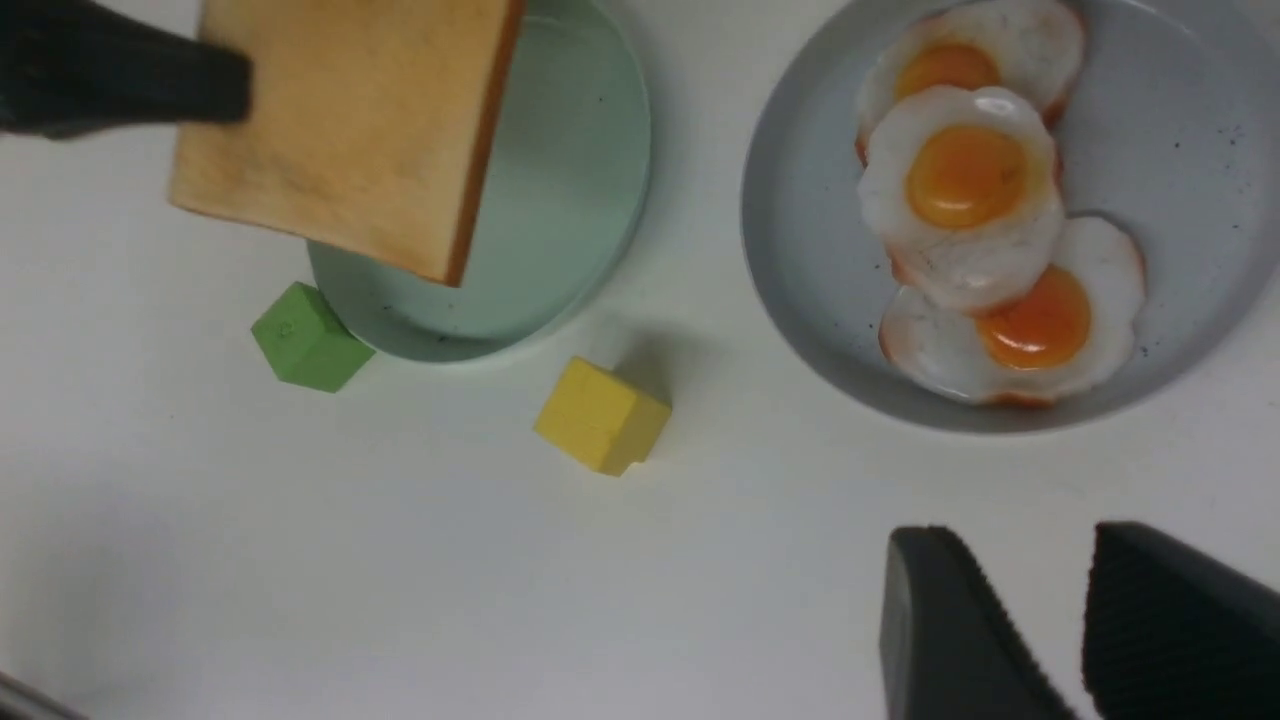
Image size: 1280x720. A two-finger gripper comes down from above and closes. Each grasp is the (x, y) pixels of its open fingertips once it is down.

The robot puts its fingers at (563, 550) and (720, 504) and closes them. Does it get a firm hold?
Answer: No

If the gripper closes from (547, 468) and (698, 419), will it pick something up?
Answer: Yes

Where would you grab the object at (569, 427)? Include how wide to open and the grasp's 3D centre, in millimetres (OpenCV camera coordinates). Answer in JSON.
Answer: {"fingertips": [[553, 380], [682, 464]], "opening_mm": 71, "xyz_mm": [-18, 18, 376]}

